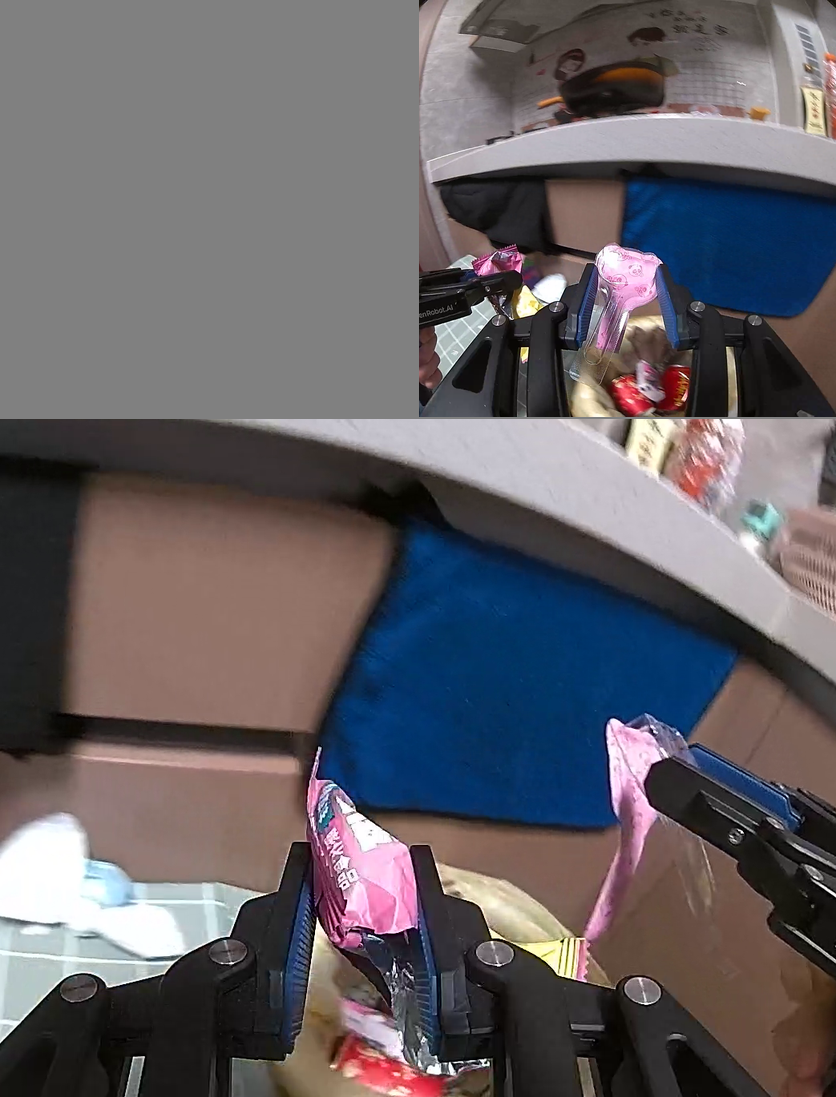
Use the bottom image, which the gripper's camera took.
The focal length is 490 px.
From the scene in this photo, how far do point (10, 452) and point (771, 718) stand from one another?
1.955 ft

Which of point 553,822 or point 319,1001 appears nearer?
point 319,1001

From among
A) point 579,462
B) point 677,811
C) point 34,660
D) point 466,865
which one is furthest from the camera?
point 466,865

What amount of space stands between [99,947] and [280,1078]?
13.8cm

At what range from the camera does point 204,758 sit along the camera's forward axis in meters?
0.267

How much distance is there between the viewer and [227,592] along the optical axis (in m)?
0.211

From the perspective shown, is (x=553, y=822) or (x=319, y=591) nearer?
(x=319, y=591)

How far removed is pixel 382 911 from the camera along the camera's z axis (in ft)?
0.316

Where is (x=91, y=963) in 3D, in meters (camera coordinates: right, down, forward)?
(-0.194, 0.131, 0.234)

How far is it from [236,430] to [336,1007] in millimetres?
310

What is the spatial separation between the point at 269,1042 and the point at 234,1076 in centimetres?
21.7

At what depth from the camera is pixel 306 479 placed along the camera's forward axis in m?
0.194

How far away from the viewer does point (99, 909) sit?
24.0 centimetres

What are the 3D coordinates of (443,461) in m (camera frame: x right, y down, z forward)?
(0.014, -0.127, 0.186)

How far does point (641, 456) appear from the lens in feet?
1.780

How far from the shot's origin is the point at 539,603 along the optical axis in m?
0.275

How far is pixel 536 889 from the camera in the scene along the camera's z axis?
50.2 cm

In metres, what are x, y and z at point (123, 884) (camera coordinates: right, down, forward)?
(-0.181, 0.082, 0.262)

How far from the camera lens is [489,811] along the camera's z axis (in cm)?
37.5

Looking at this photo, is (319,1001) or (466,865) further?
(466,865)

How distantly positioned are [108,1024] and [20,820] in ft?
0.860

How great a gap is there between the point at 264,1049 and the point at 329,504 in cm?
21.6

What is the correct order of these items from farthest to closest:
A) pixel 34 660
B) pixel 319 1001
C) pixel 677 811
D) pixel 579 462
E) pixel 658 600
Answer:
pixel 658 600 > pixel 319 1001 > pixel 579 462 > pixel 34 660 > pixel 677 811
